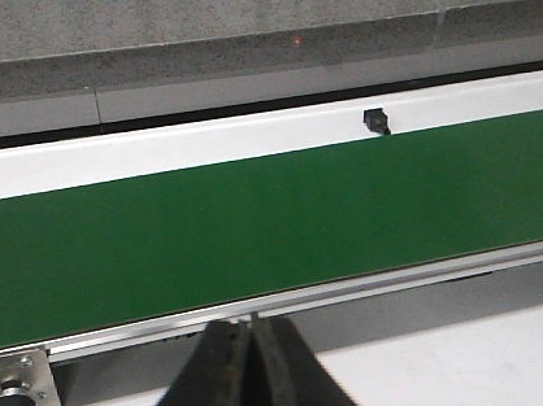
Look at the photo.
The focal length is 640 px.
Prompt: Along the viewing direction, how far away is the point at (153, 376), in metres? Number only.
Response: 0.438

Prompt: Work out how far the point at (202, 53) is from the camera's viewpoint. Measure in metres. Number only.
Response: 0.642

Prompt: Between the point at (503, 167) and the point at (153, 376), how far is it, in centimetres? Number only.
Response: 30.7

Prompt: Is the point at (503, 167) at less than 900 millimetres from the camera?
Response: Yep.

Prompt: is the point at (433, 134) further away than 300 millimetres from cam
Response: Yep.

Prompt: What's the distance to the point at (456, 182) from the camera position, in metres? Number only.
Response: 0.492

